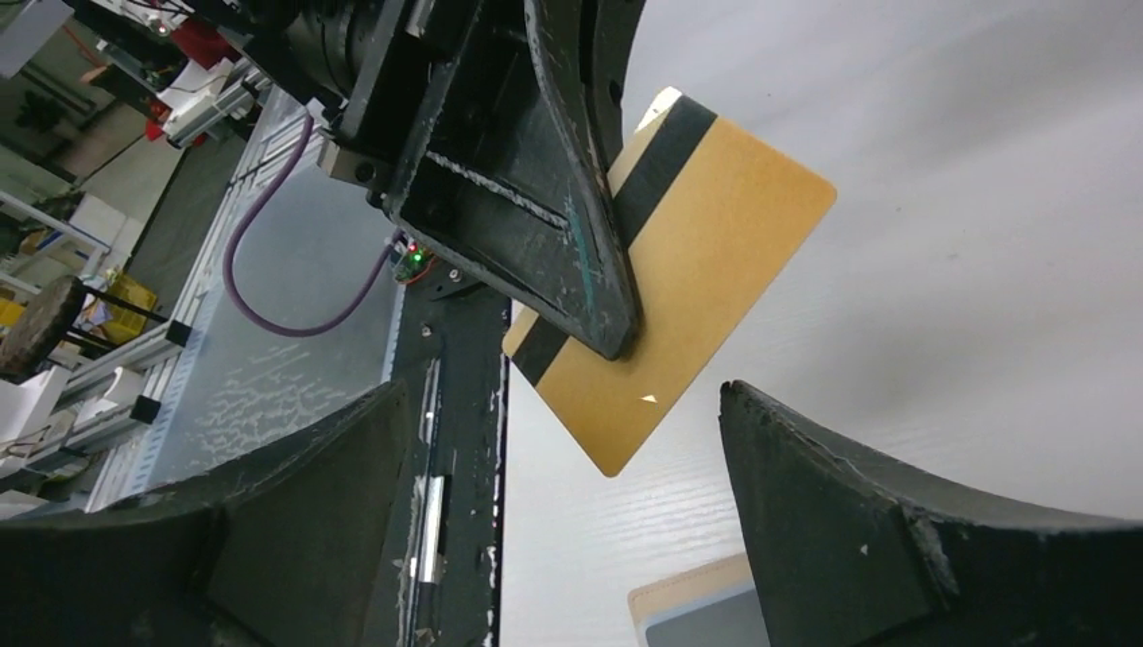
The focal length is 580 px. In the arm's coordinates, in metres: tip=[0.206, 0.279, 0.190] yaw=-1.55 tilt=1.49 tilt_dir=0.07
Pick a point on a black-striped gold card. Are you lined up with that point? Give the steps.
Black-striped gold card: at (720, 202)
Going straight down, the gripper lands at: (564, 392)
Offset right in the picture: about 0.051 m
Offset up in the picture: about 0.026 m
Picture right, in the arm's axes = (cos(yaw), sin(yaw)) = (cos(-1.55), sin(-1.55)) = (0.021, -1.000)
Picture up, in the arm's axes = (-sin(yaw), cos(yaw)) = (1.000, 0.021)
Move = offset right * picture right + offset up * picture up = 0.051 * (0.021, -1.000) + 0.026 * (1.000, 0.021) = (0.027, -0.050) m
Goal = tip + move = (0.206, 0.279) + (0.027, -0.050) = (0.233, 0.229) m
Length of the move = sqrt(0.027^2 + (-0.050)^2) = 0.057 m
Lined up (within 0.02 m)? 0.057 >= 0.02, so no
